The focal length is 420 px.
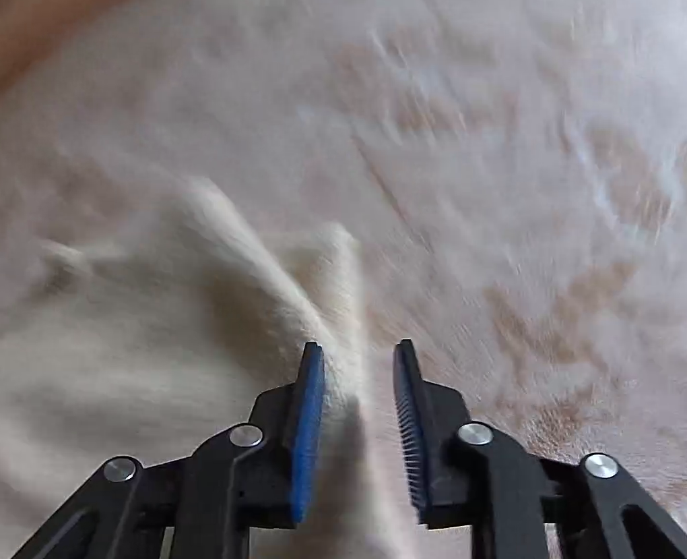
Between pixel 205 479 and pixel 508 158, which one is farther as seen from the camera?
pixel 508 158

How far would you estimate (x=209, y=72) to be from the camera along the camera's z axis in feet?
1.105

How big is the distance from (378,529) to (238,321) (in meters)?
0.104

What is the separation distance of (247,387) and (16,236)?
0.319 m

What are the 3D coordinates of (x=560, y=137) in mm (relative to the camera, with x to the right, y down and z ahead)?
(124, -79, 206)

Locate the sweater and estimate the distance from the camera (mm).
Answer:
(99, 354), 196 mm

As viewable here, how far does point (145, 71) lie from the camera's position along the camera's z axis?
385 millimetres

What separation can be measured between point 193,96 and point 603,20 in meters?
0.363

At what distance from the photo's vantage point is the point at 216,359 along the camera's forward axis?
17.7cm

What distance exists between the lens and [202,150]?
28.2cm

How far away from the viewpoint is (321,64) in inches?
11.65

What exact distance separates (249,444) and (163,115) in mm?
330

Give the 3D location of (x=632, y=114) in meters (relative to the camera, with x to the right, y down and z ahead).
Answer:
(0.181, -0.101, 0.203)

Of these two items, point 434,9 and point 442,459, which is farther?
point 434,9

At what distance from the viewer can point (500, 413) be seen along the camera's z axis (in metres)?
0.150

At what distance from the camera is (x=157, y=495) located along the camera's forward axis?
0.226 ft

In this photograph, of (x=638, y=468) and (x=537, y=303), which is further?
(x=537, y=303)

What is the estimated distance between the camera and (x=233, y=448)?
7.8 cm
